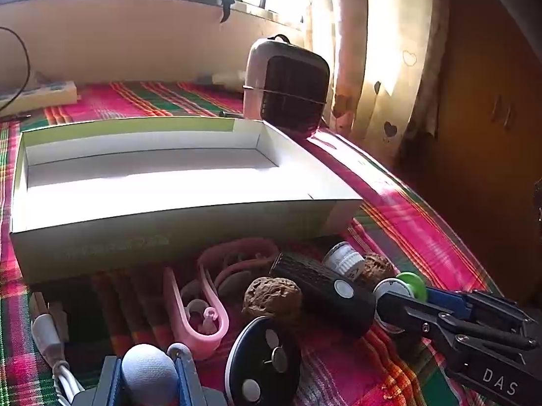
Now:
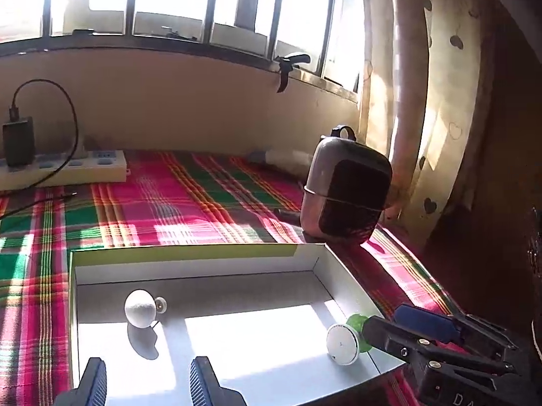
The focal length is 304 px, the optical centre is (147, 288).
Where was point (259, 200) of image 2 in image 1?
[205, 108]
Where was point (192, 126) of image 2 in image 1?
[139, 58]
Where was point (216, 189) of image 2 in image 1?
[163, 102]
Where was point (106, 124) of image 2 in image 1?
[57, 63]
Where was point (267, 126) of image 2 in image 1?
[213, 54]
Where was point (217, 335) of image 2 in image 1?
[159, 185]
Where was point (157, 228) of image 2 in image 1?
hidden
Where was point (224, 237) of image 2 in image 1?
hidden
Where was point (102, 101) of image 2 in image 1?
[52, 43]
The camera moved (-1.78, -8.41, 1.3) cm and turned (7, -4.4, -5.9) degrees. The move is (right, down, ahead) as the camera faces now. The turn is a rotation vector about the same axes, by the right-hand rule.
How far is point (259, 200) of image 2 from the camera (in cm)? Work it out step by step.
In image 1: (205, 108)
Lens distortion: too large to triangulate
Depth ~ 41.1 cm
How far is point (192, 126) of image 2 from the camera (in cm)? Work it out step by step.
In image 1: (139, 58)
Lens distortion: too large to triangulate
Depth ~ 50.9 cm
